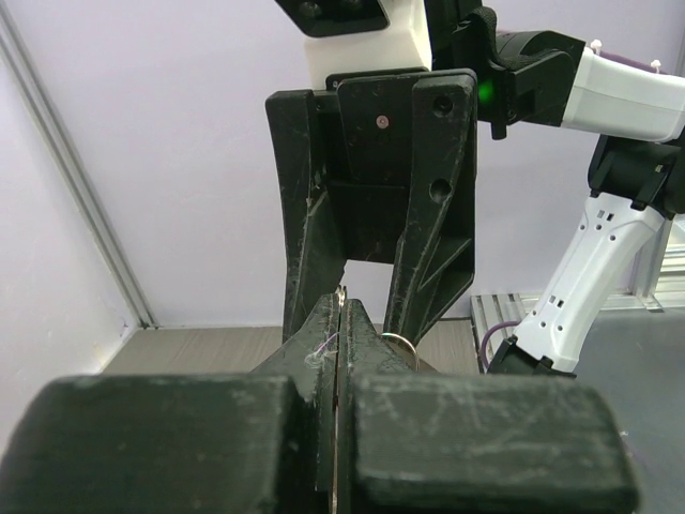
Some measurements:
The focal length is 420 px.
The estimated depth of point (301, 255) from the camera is 0.187 m.
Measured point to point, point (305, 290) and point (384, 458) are 0.157 m apart.
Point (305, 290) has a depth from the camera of 0.187 m.
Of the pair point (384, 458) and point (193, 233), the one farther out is point (193, 233).
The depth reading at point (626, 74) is 0.321 m.
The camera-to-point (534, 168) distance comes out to 0.673 m.
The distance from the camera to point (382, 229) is 0.220 m.
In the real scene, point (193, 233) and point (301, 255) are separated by 0.700 m, point to point.
